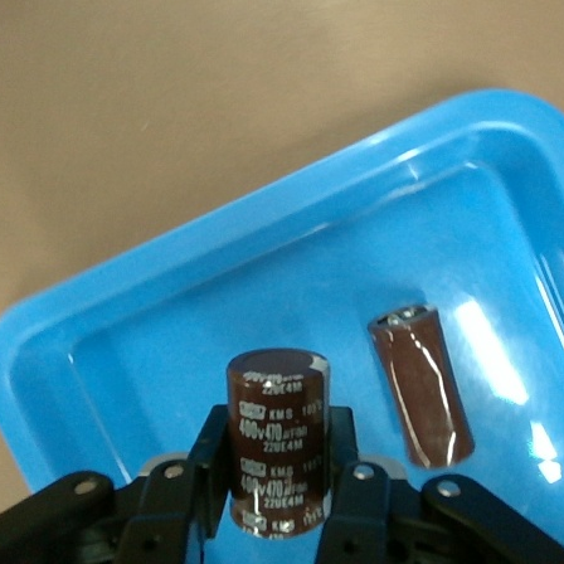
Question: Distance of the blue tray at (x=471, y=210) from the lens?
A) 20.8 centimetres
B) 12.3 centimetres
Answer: A

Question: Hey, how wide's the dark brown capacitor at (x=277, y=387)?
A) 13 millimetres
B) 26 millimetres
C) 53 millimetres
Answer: B

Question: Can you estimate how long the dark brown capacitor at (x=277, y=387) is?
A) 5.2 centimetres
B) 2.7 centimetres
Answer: A

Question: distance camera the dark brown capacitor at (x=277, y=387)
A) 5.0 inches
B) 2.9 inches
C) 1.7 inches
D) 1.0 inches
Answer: A

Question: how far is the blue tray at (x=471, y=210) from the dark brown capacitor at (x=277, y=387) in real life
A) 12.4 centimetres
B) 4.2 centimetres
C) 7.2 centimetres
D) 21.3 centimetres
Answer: A

